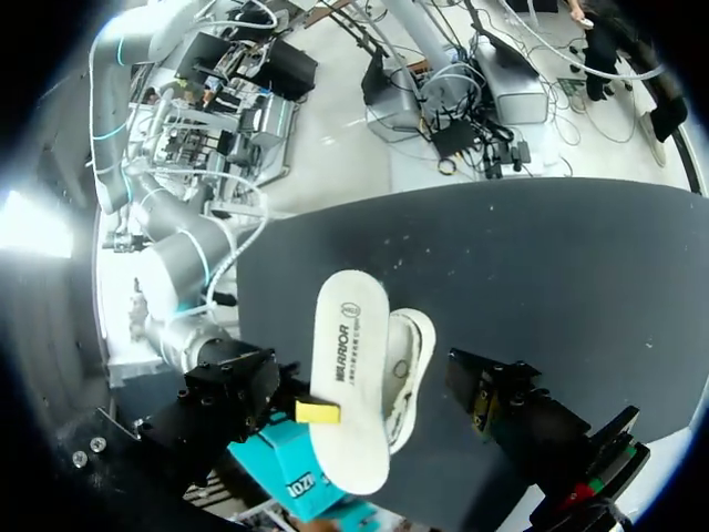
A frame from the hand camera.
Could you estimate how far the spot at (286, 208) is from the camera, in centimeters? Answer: ~172 cm.
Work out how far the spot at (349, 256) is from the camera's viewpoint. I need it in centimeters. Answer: ~38 cm.
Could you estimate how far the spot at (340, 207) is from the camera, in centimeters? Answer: ~39 cm.
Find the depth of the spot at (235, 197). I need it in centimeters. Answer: ~230 cm.
